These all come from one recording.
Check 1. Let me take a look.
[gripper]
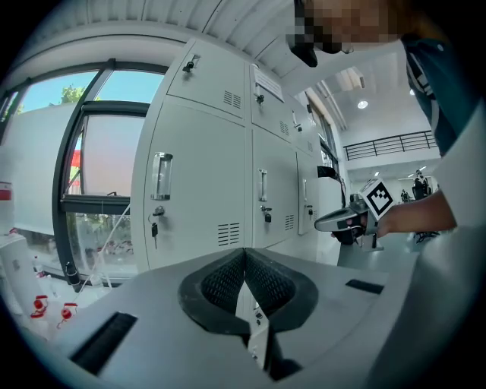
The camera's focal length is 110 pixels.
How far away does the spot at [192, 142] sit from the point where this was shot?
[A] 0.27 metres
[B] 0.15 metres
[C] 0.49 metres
A
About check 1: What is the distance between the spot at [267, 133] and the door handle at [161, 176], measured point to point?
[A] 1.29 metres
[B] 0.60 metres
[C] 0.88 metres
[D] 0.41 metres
D
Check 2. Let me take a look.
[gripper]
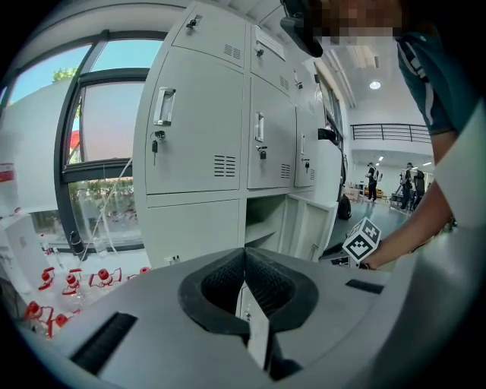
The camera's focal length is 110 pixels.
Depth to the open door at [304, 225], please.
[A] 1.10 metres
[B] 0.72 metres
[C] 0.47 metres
C
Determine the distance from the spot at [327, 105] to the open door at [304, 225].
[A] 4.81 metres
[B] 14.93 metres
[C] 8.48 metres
A
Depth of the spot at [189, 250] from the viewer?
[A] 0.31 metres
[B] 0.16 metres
A
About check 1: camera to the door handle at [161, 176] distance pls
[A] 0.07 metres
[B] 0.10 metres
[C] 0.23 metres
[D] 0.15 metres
C
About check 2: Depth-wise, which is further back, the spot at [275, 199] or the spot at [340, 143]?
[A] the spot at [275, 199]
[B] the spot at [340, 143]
B
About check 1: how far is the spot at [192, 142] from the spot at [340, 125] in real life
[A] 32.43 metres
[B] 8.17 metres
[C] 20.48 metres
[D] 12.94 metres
B
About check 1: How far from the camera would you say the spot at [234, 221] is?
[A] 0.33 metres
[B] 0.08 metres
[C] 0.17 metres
A
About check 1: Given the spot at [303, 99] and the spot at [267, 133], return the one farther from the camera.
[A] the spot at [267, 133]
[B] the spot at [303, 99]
B
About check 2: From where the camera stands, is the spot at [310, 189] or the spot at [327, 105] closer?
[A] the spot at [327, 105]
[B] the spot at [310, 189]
B
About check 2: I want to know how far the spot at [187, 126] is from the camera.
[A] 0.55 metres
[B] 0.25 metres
B
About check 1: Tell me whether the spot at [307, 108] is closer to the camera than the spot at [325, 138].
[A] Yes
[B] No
A
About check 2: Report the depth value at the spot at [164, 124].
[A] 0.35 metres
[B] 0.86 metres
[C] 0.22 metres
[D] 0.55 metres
C
